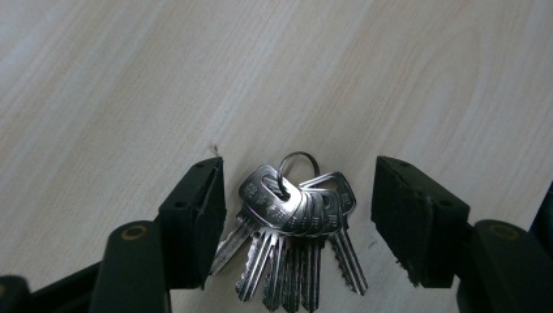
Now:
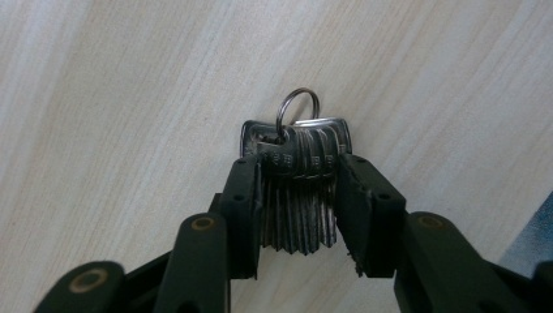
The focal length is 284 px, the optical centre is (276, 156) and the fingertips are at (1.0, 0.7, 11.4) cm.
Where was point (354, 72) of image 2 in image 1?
[350, 144]
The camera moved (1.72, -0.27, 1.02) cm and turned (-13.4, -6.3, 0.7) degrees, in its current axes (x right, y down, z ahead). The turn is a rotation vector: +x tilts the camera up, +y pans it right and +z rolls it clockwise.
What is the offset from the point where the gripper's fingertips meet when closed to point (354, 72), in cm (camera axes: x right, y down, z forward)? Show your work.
In image 1: (350, 144)
Lens distortion: small
With the camera's turn undone = (350, 144) rotated by (13.4, 6.3, -0.7) degrees = (388, 73)
Parallax in x = 388 - 354 = 34 px
Pixels from centre = 388 - 276 = 112 px
Depth = (focal length · move right - pixels from centre · move ahead) / parallax = (284 · 1.72 - 112 · 1.02) / 34 = (488.48 - 114.24) / 34 = 374.24 / 34 = 11.0 cm
Right of the camera = (x - centre x) · depth / focal length = (354 - 276) · 11.0 / 284 = 3.0 cm
Down from the camera = (y - centre y) · depth / focal length = (72 - 156) · 11.0 / 284 = -3.3 cm
From the fingertips = (right, down, depth) - fingertips = (3.0, -3.3, 11.0) - (1.0, 0.7, 11.4) = (2.0, -4.0, -0.4) cm
Would closing now pinch that exact spot? no
